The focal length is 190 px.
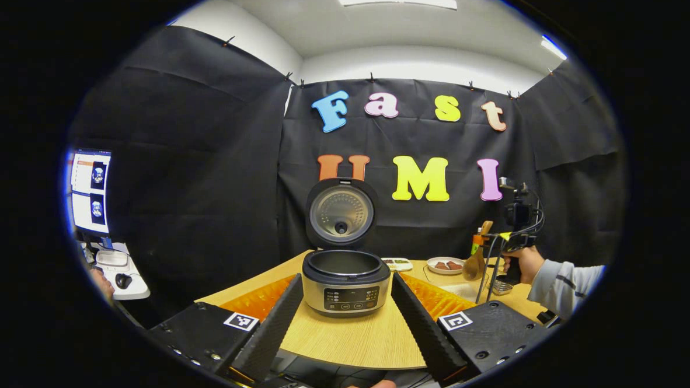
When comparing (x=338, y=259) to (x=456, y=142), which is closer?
(x=338, y=259)

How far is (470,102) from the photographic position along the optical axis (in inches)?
36.90

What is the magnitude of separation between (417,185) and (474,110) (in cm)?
76.8

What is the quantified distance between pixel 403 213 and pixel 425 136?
552 millimetres

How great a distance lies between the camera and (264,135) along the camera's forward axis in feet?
3.43

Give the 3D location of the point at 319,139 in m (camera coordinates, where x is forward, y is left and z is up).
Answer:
(1.178, 0.171, 0.408)

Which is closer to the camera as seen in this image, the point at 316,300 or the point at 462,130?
the point at 316,300

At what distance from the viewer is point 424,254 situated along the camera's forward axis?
3.020 ft

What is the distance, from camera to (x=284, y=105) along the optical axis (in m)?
1.18

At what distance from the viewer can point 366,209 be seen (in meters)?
0.51

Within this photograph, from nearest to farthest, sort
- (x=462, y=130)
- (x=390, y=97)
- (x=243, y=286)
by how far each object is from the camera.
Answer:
(x=243, y=286) → (x=462, y=130) → (x=390, y=97)

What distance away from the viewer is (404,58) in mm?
1329

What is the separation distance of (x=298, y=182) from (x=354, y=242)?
0.71 meters

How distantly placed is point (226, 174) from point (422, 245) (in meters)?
1.16

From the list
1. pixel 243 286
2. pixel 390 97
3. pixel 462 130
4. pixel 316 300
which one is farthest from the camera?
pixel 390 97

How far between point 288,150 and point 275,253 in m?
0.77

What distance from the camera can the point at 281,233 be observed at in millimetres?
1105

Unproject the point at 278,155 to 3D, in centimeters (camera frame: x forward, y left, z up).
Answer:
(115.4, 44.1, 28.9)

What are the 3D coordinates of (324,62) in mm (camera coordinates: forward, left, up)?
(1754, 275, 1870)

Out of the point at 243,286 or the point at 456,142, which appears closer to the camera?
the point at 243,286

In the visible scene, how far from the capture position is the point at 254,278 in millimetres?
535

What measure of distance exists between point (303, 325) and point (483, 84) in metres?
1.90

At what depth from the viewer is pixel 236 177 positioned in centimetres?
89.3
